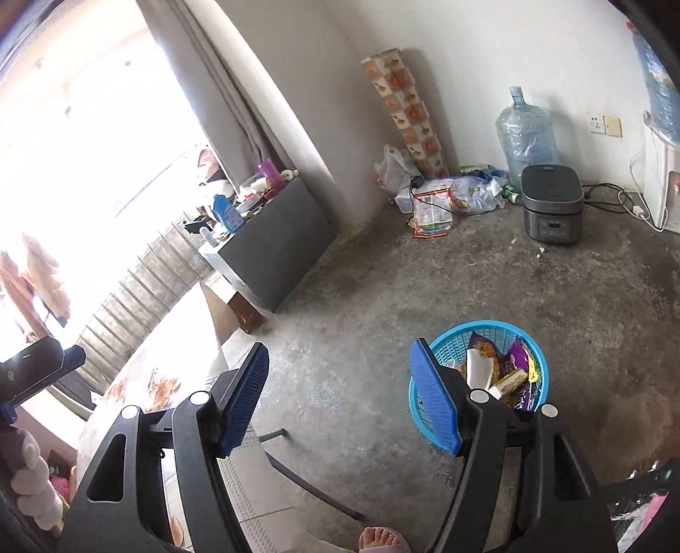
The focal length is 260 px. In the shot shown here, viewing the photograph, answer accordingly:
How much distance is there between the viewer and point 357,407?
0.68m

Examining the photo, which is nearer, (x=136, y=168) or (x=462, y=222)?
(x=462, y=222)

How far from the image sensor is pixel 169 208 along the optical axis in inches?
75.95

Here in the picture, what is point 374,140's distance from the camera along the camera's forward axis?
128.6cm

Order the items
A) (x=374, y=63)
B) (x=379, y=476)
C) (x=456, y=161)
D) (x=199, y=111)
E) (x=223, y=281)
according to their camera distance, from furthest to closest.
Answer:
(x=223, y=281) → (x=456, y=161) → (x=199, y=111) → (x=374, y=63) → (x=379, y=476)

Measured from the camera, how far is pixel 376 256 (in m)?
1.14

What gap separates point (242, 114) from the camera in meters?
1.16

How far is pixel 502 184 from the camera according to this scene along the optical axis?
3.056ft

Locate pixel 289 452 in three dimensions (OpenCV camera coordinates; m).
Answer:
(-0.148, 0.522, 0.661)

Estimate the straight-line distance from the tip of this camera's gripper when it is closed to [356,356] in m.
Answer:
0.72

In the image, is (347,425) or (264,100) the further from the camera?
(264,100)

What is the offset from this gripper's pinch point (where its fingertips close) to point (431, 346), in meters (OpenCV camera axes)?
(0.178, 0.089, 0.338)

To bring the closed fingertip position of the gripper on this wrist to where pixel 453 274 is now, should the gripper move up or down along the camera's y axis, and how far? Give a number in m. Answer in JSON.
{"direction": "up", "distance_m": 0.058}

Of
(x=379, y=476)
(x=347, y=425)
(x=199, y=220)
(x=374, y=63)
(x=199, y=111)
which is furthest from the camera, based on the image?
(x=199, y=220)

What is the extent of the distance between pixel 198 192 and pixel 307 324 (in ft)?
3.64

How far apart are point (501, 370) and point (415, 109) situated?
1.22m

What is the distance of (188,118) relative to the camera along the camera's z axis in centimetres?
191.4

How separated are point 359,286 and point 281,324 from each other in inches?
15.20

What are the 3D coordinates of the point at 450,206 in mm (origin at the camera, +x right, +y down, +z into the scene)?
(493, -326, 1040)

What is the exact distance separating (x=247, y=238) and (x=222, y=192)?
60.9cm

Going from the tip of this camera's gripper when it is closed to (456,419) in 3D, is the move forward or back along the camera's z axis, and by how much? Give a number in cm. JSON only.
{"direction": "back", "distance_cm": 6.2}

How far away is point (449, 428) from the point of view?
68 mm

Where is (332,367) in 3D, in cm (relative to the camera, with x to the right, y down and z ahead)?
(-1.9, 28.6, 83.4)

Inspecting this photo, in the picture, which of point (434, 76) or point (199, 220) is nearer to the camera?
point (434, 76)

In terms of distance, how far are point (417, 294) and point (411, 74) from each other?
1.14 m

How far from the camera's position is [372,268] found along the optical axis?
1099mm

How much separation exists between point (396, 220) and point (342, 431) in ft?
3.30
